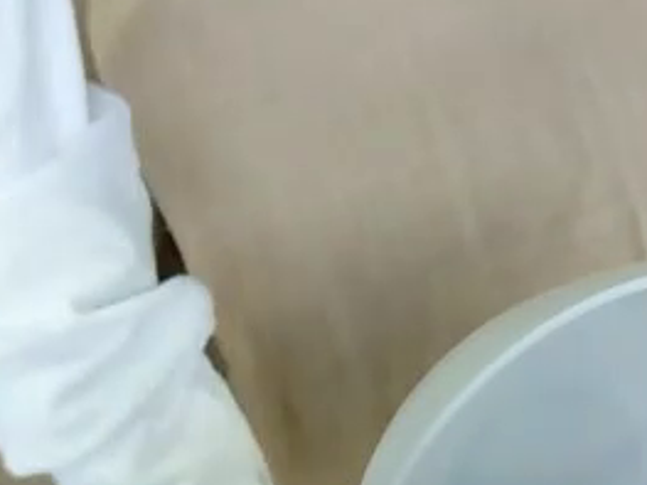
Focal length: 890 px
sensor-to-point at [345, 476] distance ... 0.372 m
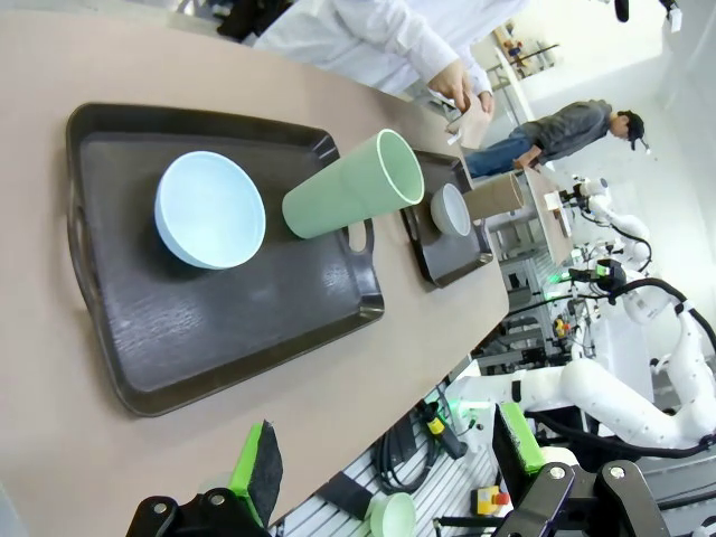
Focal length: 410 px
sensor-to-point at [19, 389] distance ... 0.227 m
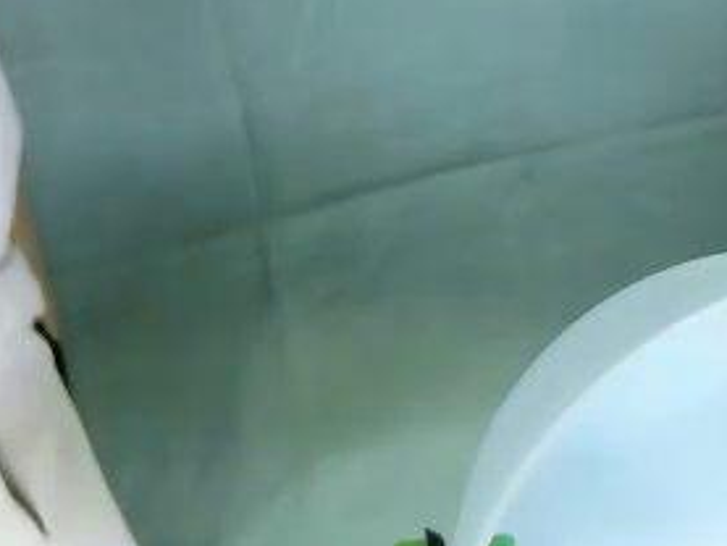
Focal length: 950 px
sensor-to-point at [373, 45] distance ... 0.382 m
